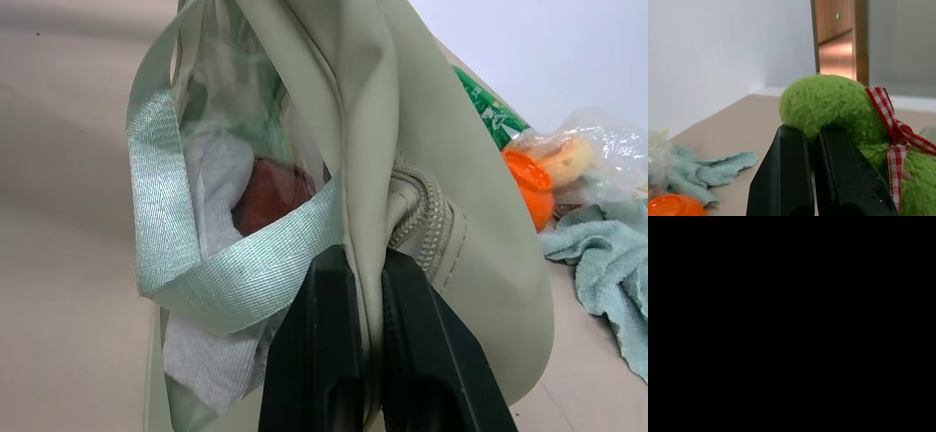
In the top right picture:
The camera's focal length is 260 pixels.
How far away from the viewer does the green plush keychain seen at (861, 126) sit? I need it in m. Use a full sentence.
The image puts the green plush keychain seen at (861, 126) at a depth of 0.089 m.
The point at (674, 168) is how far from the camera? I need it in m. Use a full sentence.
Relative to the camera, the point at (674, 168) sits at a depth of 0.418 m.
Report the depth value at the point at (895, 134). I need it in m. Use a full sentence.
The range from the camera to the point at (895, 134) is 0.089 m.
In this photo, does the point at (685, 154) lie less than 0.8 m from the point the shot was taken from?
yep
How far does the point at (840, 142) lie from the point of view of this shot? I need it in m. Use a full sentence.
In this image, the depth of the point at (840, 142) is roughly 0.078 m.
